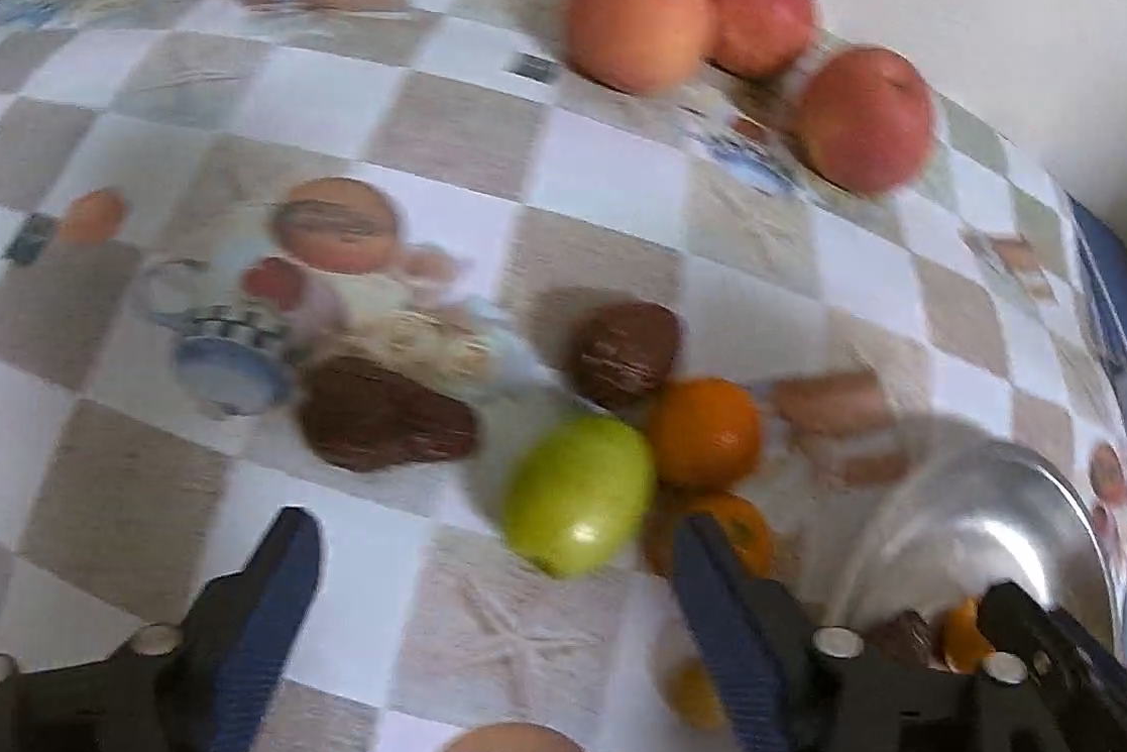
width of the green fruit at (578, 495)? Reply in plain English. From the image, the width of the green fruit at (578, 495) is estimated at 1.6 inches.
How far apart are the small yellow fruit at (692, 691) and the steel bowl at (985, 500) in real space, point to point? Reply in plain English. The steel bowl at (985, 500) lies at a distance from the small yellow fruit at (692, 691) of about 6.7 inches.
Now determine: the green fruit at (578, 495) or the steel bowl at (985, 500), which is farther from the camera? Reply in plain English. Between the green fruit at (578, 495) and the steel bowl at (985, 500), the one lying at greater depth is the steel bowl.
